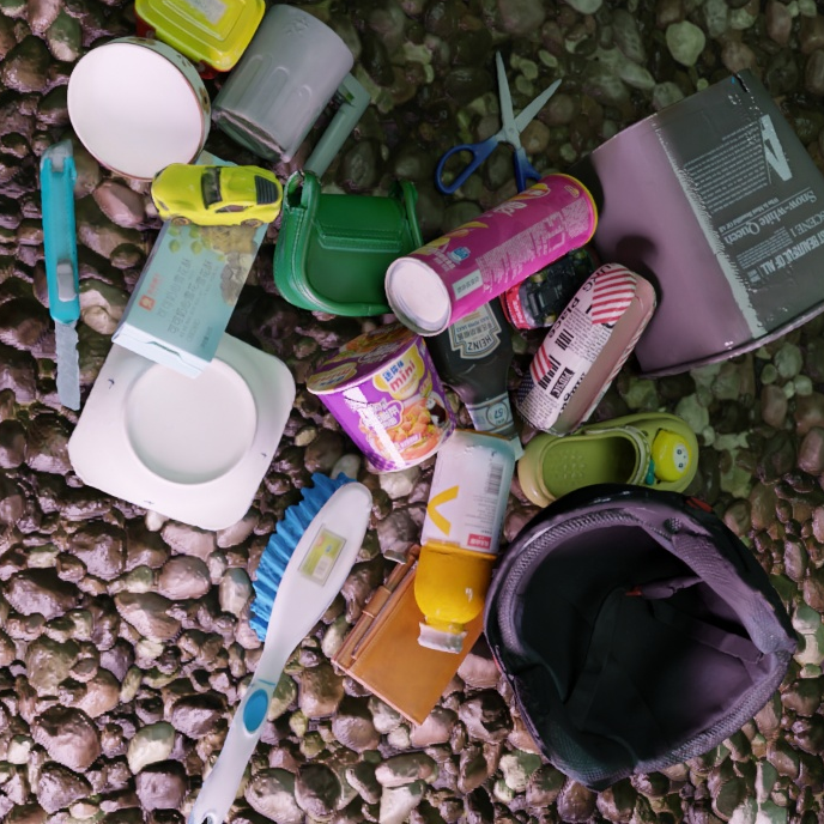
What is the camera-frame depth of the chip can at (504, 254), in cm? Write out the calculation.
Edges: (390, 309), (593, 196)
True size across the line of sight ≈ 19.9 cm
Apparent size = √((593 − 390)² + (309 − 196)²) = 232 px
Focal length ≈ 1100 px
Distance = focal length × true size ÷ apparent size = 1100 × 19.9 ÷ 232 = 94.4 cm
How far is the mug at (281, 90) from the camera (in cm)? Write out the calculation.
Edges: (334, 30), (258, 155)
True size across the line of sight ≈ 12.4 cm
Apparent size = √((334 − 258)² + (155 − 30)²) = 146 px
Distance = focal length × true size ÷ apparent size = 1100 × 12.4 ÷ 146 = 93.4 cm
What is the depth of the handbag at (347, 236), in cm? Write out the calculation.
Edges: (275, 243), (421, 243)
True size across the line of sight ≈ 12.4 cm
Apparent size = 421 − 275 = 146 px
Distance = focal length × true size ÷ apparent size = 1100 × 12.4 ÷ 146 = 93.4 cm
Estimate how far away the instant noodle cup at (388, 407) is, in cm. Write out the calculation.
Edges: (347, 343), (436, 452)
True size across the line of sight ≈ 12.1 cm
Apparent size = √((436 − 347)² + (452 − 343)²) = 141 px
Distance = focal length × true size ÷ apparent size = 1100 × 12.1 ÷ 141 = 94.4 cm
